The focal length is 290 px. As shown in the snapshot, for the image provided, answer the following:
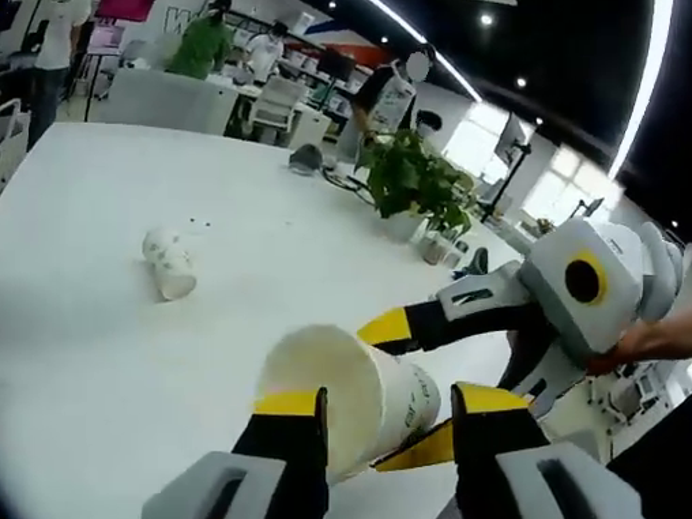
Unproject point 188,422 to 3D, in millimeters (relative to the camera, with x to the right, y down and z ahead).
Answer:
(-172, 169, 234)

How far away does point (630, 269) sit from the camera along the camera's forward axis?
0.083 m

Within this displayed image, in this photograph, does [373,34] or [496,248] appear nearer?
[496,248]

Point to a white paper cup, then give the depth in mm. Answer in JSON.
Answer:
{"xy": [358, 390], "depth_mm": 98}

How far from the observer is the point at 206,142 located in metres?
0.853

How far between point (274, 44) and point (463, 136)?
4221 mm

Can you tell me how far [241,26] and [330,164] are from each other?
424.1cm

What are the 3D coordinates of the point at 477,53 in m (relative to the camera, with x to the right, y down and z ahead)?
(2.098, -3.514, 3.585)

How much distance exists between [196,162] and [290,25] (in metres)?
4.815

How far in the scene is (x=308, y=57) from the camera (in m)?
4.231

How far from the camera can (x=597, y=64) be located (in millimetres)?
1896

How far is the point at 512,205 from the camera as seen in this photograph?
14.943 ft

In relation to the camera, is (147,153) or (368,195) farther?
(368,195)

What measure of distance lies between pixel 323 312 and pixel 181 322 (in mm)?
232

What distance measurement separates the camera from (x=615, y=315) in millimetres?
90

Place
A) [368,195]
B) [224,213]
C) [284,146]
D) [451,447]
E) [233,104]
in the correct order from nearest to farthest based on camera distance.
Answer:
[451,447], [224,213], [368,195], [233,104], [284,146]

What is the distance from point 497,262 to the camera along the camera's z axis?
4.076 feet

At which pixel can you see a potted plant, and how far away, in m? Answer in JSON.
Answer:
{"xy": [413, 185], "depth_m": 0.737}

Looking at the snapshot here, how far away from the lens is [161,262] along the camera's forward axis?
32.5cm

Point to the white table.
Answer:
(79, 376)
